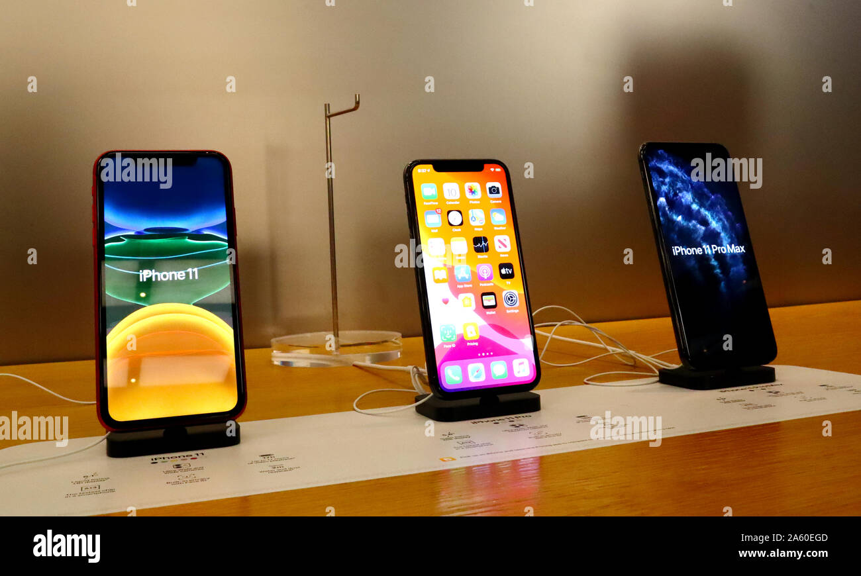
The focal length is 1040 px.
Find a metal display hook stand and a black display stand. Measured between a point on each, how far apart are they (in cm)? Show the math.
Metal display hook stand: pixel (333, 339), depth ≈ 76.8 cm
Black display stand: pixel (171, 439), depth ≈ 50.4 cm
Difference in the image plane ≈ 6.4 cm
Depth difference = 76.8 - 50.4 = 26.4 cm
Distance = √(difference in the image plane² + depth difference²) = √(6.4² + 26.4²) = 27.2 cm
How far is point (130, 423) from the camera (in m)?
0.50
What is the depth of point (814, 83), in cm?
102.2
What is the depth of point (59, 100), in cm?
75.6
